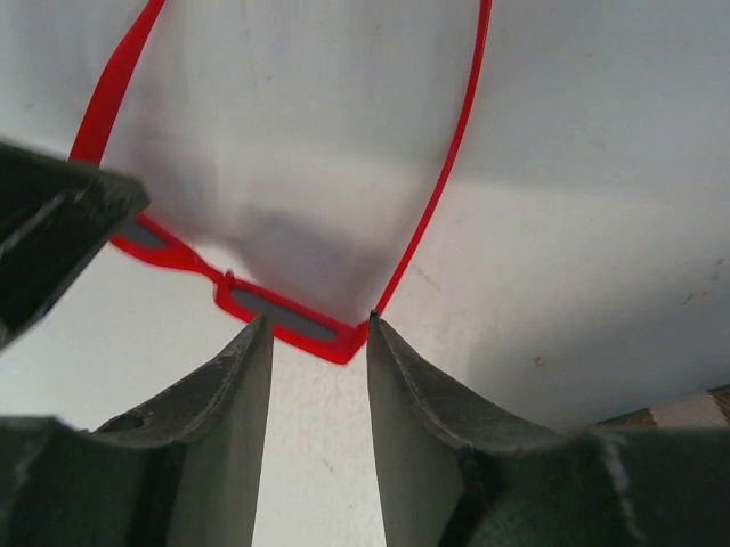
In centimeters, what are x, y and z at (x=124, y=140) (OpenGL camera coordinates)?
(-11.2, 6.2, -21.9)

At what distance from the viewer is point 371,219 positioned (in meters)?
0.205

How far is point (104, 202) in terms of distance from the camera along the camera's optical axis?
0.170 m

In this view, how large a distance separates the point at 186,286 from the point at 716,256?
21.8 cm

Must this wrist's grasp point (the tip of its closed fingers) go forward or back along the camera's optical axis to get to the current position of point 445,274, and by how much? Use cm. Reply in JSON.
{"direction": "forward", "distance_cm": 5.7}

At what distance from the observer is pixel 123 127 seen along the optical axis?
21.7 centimetres

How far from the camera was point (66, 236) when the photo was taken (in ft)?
0.517

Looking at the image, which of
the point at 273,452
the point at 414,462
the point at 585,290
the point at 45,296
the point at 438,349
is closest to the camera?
the point at 414,462

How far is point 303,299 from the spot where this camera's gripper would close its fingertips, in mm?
76

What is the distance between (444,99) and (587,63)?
0.049 metres

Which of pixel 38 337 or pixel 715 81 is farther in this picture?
pixel 38 337

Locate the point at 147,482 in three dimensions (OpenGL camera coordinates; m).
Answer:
(-0.020, -0.020, -0.044)

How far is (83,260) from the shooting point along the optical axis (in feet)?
0.530

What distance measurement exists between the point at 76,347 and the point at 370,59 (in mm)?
219

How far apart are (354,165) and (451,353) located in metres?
0.090

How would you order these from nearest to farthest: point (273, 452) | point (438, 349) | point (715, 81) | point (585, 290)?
1. point (715, 81)
2. point (585, 290)
3. point (438, 349)
4. point (273, 452)

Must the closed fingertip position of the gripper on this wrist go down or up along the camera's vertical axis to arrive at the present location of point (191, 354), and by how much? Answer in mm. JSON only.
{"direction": "down", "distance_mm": 25}

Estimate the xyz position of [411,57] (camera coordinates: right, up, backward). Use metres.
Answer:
(0.017, 0.080, -0.184)

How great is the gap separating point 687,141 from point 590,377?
9.4 cm

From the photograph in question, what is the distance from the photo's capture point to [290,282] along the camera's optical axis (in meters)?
0.222

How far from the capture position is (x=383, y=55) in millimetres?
185

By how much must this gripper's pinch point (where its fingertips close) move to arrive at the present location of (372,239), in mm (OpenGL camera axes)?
(17, 31, -59)

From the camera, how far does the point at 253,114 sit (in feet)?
0.665

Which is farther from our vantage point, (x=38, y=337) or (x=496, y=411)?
(x=38, y=337)

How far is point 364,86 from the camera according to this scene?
19.0cm

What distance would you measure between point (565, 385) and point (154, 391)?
0.204 metres

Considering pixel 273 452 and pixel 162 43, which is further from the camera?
pixel 273 452
